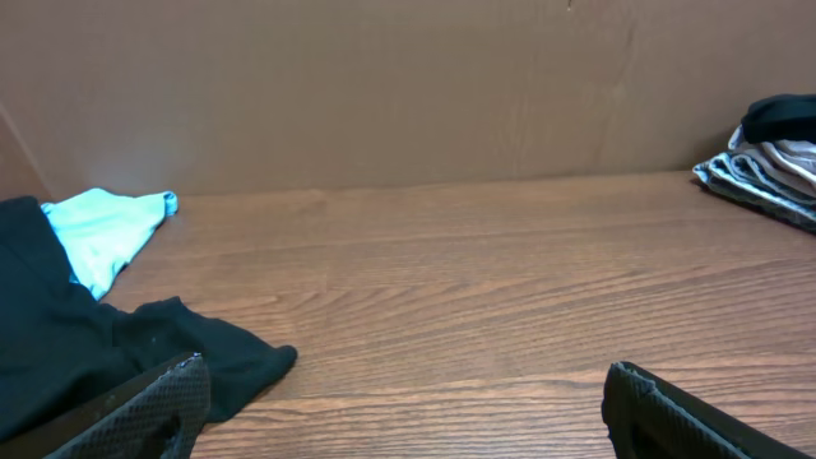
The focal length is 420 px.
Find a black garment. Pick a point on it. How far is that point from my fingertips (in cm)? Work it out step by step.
Where the fingertips would meet: pixel (405, 377), depth ≈ 9.5 cm
Black garment: pixel (780, 119), depth ≈ 49.6 cm
Ahead = object depth − fingertip depth = 49.6 − 9.5 = 40.1 cm
Right of the fingertips ≈ 45.0 cm
Down from the fingertips ≈ -16.9 cm
Total distance = √(ahead² + right² + down²) = √(40.1² + 45.0² + (-16.9)²) = 62.6 cm
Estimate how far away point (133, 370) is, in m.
0.288
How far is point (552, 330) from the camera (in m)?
0.349
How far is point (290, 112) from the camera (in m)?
0.546
